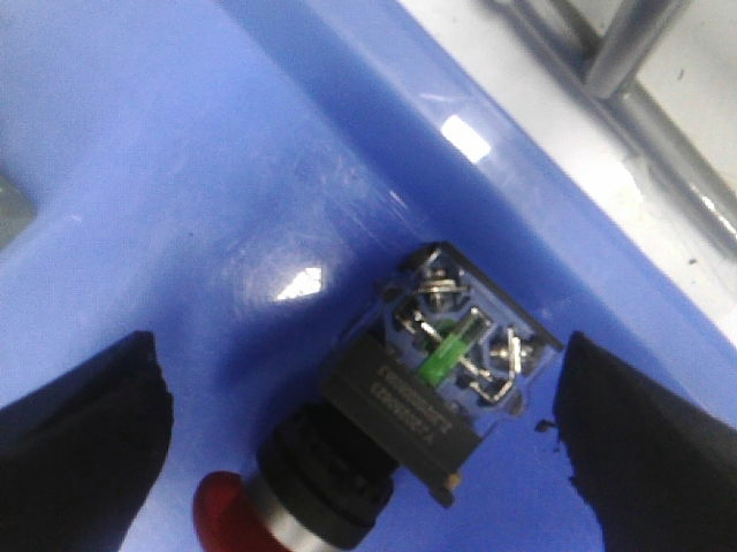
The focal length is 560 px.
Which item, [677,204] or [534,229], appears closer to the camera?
[534,229]

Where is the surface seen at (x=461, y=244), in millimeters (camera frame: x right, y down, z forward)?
(23, -2, 139)

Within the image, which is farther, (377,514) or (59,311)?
(59,311)

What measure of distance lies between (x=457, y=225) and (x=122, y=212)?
0.273 ft

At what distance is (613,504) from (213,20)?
0.133m

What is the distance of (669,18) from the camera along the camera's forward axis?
9.8cm

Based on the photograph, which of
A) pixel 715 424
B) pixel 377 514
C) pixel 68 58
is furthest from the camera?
pixel 68 58

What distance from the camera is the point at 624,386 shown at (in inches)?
3.28

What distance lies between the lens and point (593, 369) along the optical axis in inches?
3.62

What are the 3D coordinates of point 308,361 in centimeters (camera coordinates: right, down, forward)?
(-1.5, 2.8, 14.2)

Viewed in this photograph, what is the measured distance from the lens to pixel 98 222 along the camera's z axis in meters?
0.142

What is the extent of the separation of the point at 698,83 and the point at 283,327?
0.123 m

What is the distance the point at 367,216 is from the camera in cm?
14.2

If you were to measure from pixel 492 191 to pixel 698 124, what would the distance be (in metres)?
0.069

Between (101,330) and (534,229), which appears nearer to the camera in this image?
(534,229)

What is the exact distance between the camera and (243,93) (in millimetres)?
141

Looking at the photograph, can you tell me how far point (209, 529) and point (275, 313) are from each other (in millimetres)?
50

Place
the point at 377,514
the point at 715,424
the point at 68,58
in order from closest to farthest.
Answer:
1. the point at 715,424
2. the point at 377,514
3. the point at 68,58

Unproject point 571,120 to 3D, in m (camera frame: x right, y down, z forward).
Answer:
(0.051, -0.033, 0.144)

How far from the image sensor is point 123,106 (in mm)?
142

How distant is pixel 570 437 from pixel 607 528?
16 millimetres

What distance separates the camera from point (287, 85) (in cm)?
14.1

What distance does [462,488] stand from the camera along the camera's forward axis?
144 mm
